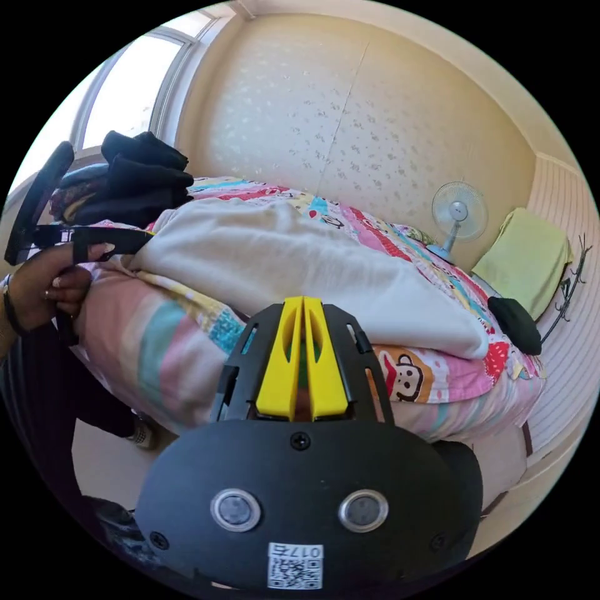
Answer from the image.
Q: Camera distance of point (329, 379)?
A: About 2.7 in
Q: With point (147, 330) as zero, what's the depth of point (249, 200)?
A: About 18.5 in
Q: Any idea how far point (147, 330) is from point (320, 202)?
A: About 51.9 in
Q: In three-dimensional space, how far apart are point (394, 223) and point (249, 200)?
A: About 56.5 in
Q: Of point (329, 322) and point (320, 202), which is a longer way from the camera?
A: Point (320, 202)
Q: Now find how far point (329, 379) is from point (329, 322).
A: About 1.4 in
Q: Check whether the distance from the camera to point (394, 223) exceeds 100 in. Return a boolean.
A: False
